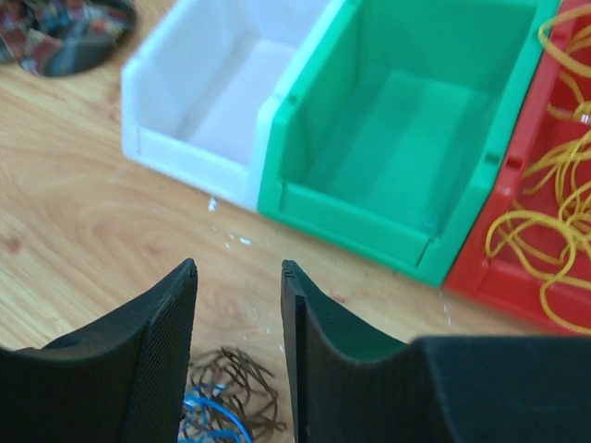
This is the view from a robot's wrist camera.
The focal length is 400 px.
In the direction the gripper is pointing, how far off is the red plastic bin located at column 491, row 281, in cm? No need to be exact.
3 cm.
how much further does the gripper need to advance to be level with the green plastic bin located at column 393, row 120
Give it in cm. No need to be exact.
18 cm.
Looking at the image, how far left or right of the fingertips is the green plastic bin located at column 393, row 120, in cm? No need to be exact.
Right 11 cm.
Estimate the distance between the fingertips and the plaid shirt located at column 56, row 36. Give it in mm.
386 mm.
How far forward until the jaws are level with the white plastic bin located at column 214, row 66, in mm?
251 mm.
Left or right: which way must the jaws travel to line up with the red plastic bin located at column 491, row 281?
Right.
